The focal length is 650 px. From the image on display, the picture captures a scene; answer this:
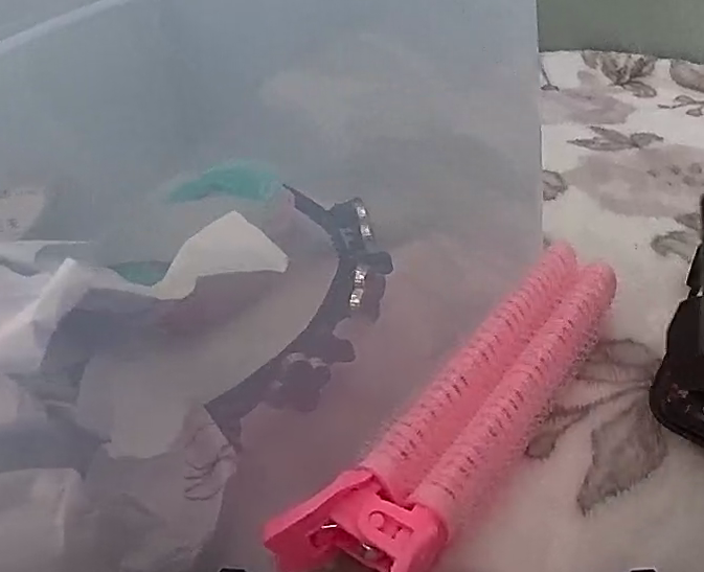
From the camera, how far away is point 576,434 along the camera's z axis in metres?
0.14

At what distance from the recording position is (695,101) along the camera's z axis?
0.829 ft

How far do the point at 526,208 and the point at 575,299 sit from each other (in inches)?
1.10

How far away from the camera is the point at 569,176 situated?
222 mm

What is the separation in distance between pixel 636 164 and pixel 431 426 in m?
0.16

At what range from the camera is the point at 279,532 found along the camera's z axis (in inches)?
4.39

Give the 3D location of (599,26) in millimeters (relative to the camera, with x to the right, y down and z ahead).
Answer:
(114, -132, 280)

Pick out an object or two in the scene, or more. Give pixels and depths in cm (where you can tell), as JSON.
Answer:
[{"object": "black beaded band", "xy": [333, 314]}, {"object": "pink clip", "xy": [448, 429], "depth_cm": 11.7}, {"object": "container", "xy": [71, 63]}]

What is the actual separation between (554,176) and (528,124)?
0.09 meters

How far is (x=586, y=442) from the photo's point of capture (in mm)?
133

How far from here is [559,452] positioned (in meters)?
0.13

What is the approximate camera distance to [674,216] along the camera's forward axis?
7.51 inches

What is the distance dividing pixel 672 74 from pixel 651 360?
0.18m

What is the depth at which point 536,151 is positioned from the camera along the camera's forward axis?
0.15m

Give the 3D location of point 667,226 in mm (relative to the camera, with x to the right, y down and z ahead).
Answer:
(99, -22, 188)
